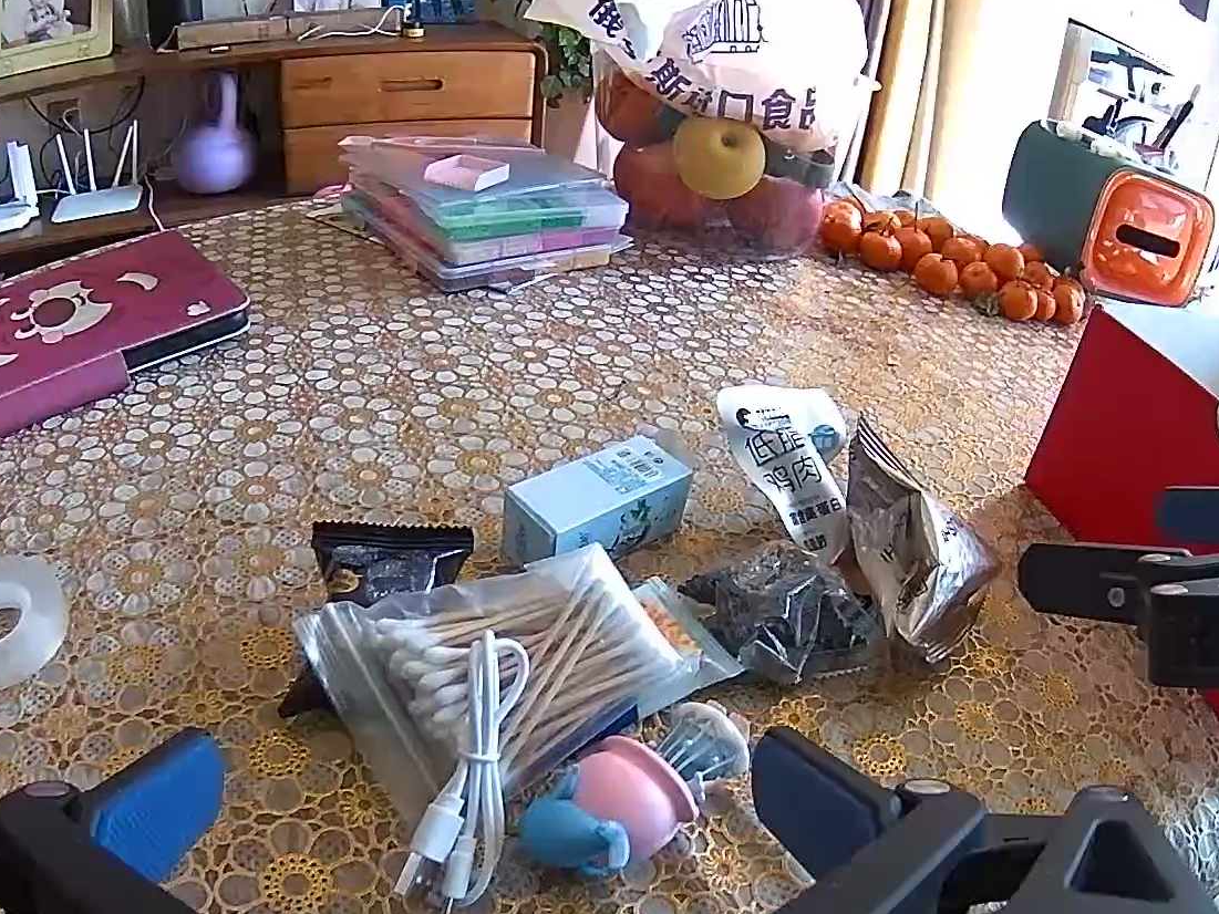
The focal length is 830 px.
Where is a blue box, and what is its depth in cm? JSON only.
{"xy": [622, 497], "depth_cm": 30.2}
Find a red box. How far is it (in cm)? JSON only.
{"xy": [1170, 397], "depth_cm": 27.2}
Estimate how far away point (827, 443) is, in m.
0.334
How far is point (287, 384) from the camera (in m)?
0.412
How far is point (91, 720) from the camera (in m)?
0.253
